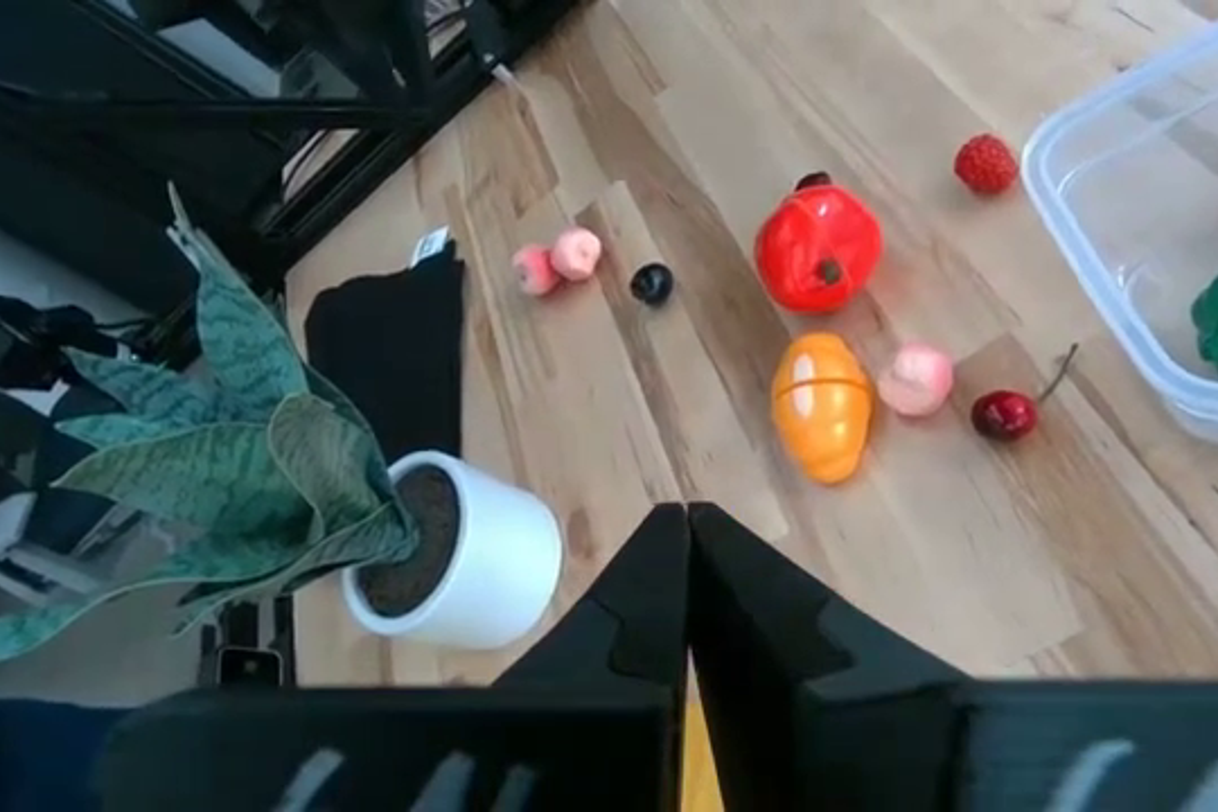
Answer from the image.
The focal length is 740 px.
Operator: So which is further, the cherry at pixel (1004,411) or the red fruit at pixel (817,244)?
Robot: Looks like the red fruit.
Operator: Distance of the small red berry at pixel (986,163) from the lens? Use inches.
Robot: Estimated at 13.3 inches.
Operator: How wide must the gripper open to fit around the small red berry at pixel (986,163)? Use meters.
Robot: 0.029 meters wide.
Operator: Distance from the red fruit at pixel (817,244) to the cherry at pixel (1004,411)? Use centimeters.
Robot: Looks like 11.1 centimeters.
